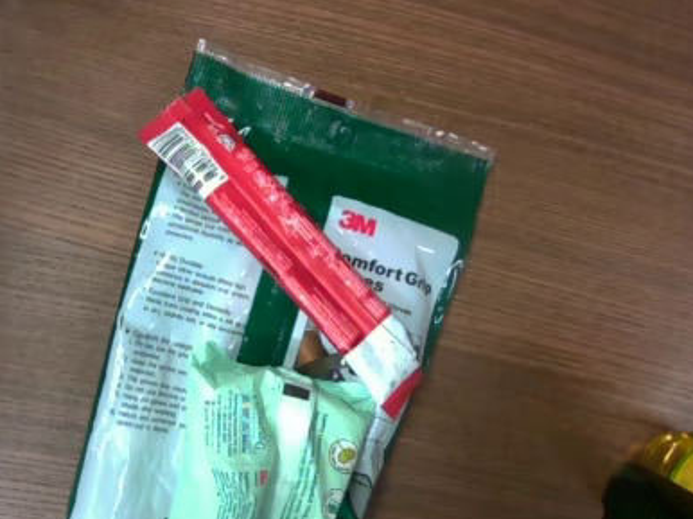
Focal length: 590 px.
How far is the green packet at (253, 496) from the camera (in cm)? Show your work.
Actual span ≈ 6.0 cm
Edge pixels: (179, 481), (335, 514)
Apparent span = sqrt((335 - 179)^2 + (514 - 481)^2) = 159 px
Depth = focal length * actual span / apparent span = 590 * 6.0 / 159 = 22.3 cm
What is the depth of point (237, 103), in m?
0.252
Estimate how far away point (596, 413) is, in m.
0.276
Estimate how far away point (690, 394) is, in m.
0.283
